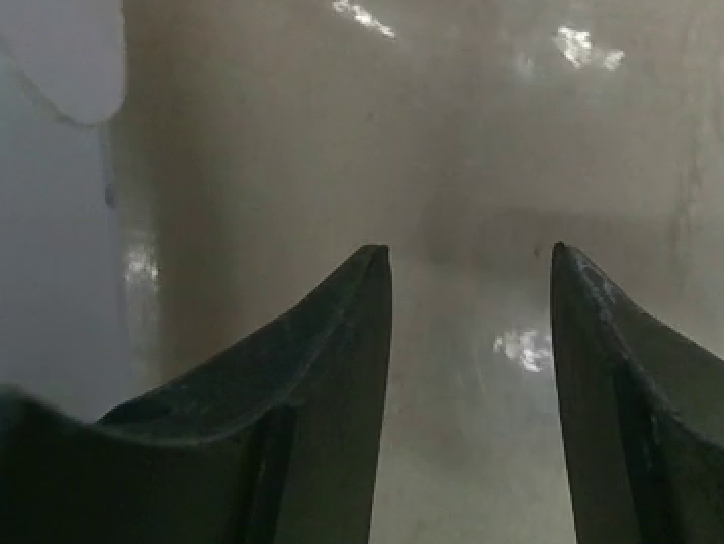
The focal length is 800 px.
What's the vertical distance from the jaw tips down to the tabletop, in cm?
The fingertips are 3.3 cm off the tabletop.
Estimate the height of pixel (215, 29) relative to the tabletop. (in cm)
Relative to the tabletop, the height of pixel (215, 29) is 0.0 cm.
